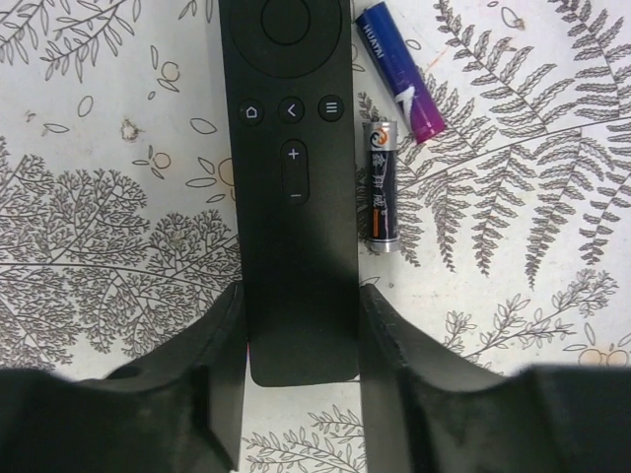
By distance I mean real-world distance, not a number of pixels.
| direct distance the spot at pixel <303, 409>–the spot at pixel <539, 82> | 14.2 cm. |
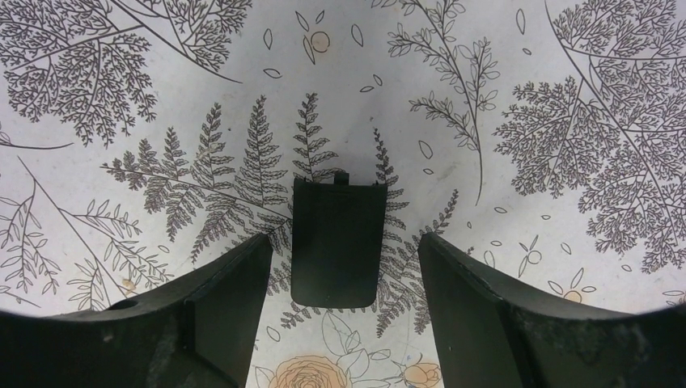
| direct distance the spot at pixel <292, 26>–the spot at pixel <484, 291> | 11.1 cm. |
